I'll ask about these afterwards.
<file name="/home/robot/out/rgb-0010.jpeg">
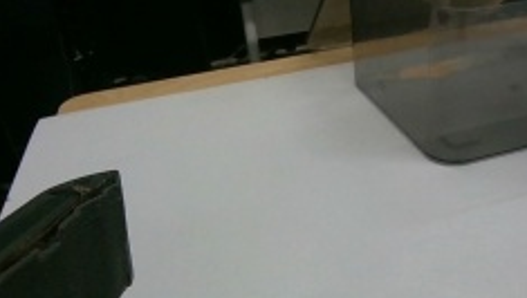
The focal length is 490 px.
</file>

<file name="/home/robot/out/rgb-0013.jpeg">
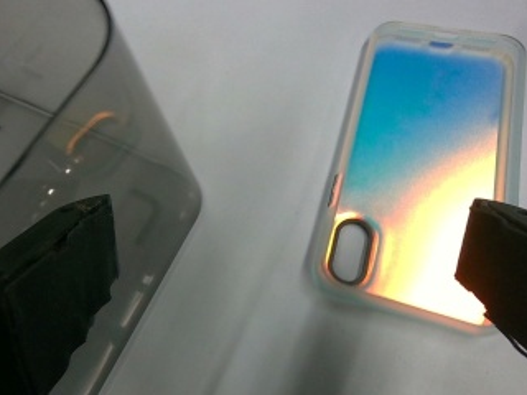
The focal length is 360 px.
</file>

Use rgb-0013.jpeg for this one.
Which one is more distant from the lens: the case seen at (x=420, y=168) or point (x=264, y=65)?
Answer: point (x=264, y=65)
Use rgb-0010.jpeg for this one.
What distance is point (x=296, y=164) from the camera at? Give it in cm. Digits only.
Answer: 32.7
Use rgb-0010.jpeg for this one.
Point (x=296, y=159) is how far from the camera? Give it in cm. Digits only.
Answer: 33.0
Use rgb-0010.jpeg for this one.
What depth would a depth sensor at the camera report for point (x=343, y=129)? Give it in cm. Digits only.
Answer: 36.1
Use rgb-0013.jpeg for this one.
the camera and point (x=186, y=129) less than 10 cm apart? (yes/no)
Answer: No
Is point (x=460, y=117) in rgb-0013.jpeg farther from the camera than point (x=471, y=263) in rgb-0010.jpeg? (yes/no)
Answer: No
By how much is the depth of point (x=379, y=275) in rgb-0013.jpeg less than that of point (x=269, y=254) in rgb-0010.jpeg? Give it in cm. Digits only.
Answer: 10.5
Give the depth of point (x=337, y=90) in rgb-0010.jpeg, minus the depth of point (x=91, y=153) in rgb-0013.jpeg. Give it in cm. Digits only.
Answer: 33.5
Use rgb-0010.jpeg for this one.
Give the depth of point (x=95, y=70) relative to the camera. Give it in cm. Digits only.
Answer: 186.0
